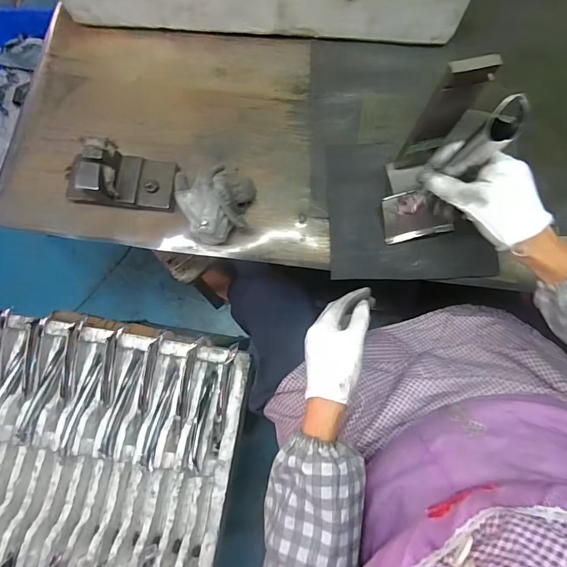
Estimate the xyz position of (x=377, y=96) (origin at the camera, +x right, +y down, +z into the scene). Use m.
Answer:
(0.131, -0.261, 0.503)

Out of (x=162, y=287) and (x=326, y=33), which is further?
(x=162, y=287)

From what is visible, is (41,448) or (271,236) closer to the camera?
(271,236)

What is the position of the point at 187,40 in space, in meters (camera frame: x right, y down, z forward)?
(-0.143, -0.365, 0.546)

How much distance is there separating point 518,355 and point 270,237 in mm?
353

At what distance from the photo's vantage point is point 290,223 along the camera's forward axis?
0.493m

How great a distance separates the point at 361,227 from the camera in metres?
0.480

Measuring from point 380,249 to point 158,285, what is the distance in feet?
3.211

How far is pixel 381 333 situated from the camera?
2.009 ft

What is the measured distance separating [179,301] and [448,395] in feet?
3.162

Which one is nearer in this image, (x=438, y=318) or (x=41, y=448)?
(x=438, y=318)

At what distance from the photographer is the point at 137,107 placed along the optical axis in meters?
0.537

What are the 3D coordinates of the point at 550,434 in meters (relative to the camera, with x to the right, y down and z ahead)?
(0.278, 0.154, 0.402)

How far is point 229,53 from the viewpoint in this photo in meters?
0.541

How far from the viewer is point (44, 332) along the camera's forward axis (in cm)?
72.5

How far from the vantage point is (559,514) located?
235 millimetres

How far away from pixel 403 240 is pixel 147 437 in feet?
1.753

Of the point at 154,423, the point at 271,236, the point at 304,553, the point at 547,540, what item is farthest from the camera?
the point at 154,423

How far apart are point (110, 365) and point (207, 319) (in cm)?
54.8

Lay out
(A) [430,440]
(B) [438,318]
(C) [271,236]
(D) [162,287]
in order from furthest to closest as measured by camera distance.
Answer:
(D) [162,287]
(B) [438,318]
(C) [271,236]
(A) [430,440]

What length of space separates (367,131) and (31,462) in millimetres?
783

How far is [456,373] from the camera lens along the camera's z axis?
1.676ft

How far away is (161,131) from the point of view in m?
0.527
